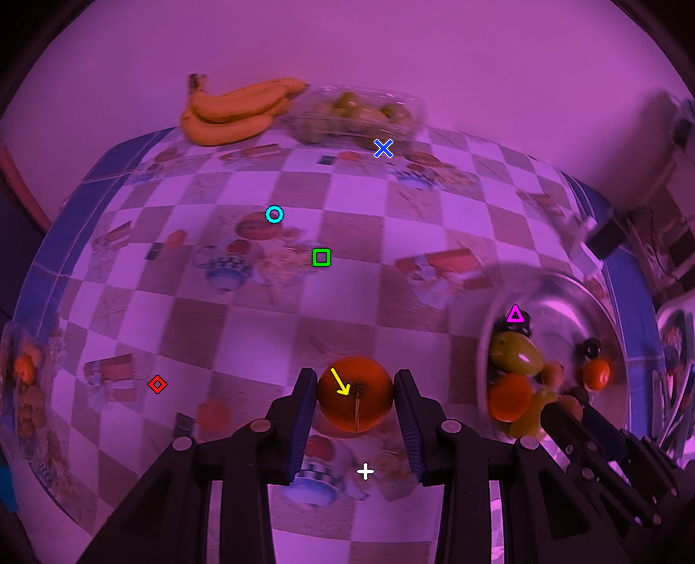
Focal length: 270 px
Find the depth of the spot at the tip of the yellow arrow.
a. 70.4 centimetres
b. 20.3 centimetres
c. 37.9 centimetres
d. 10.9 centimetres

d

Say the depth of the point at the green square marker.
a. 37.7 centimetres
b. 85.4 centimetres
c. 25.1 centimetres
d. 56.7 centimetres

c

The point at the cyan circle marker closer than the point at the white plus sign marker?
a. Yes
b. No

b

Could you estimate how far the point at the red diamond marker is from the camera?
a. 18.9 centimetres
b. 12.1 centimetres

a

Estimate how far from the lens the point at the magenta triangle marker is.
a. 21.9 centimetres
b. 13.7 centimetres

a

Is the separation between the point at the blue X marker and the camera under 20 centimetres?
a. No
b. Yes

a

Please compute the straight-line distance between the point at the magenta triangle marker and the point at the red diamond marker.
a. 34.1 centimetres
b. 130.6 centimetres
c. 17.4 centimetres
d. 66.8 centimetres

a

